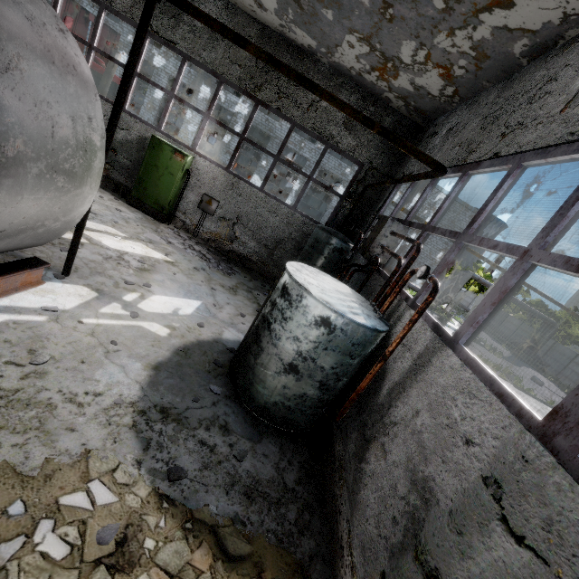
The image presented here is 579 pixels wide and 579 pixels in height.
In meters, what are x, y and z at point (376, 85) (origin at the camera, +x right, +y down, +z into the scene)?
(2.54, -5.95, 8.44)

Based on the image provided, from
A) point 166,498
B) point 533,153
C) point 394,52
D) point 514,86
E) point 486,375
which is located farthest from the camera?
point 394,52

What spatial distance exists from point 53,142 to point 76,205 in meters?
0.97

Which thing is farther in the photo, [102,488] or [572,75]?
[572,75]

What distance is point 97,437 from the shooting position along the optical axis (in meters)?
3.11

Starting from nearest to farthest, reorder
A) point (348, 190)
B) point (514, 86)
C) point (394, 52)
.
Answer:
point (514, 86) < point (394, 52) < point (348, 190)

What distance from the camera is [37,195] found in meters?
3.31

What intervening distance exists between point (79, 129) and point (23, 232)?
1441 mm

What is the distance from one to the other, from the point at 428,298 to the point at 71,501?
422 cm

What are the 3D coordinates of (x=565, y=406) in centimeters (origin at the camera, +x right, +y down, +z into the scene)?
(189, 80, 198)

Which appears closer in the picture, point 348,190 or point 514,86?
point 514,86

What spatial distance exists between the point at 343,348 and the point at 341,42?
7884mm

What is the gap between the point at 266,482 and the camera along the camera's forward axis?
3656 millimetres

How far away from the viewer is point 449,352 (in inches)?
126

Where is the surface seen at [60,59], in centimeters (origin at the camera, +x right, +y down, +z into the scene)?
(-257, -258, 325)

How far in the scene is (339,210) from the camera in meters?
10.2

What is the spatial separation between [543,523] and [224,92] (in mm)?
36529

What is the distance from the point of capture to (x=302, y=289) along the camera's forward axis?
4.10 meters

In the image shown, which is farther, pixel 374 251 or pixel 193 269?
pixel 193 269

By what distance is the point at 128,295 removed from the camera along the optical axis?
555 centimetres

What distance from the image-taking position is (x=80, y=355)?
386 cm

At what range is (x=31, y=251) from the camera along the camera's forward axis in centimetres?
523

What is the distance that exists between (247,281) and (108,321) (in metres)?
5.12
